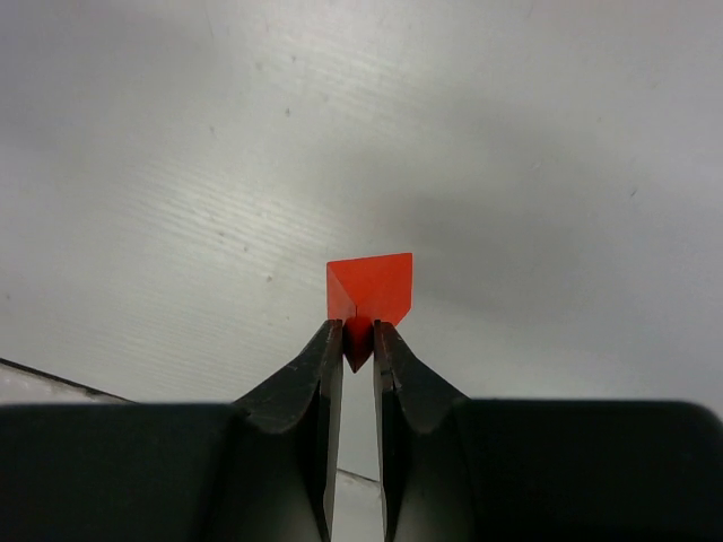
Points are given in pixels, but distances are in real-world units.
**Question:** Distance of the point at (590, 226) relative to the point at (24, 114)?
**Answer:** 0.298 meters.

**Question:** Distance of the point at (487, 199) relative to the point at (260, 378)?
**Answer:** 0.166 meters.

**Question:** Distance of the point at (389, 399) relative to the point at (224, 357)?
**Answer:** 0.200 meters.

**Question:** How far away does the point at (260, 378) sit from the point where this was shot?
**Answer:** 0.266 meters.

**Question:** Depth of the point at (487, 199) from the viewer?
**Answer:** 0.232 meters.

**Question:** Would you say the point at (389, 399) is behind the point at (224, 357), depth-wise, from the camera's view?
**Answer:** No.

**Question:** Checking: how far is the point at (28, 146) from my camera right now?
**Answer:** 0.227 meters.

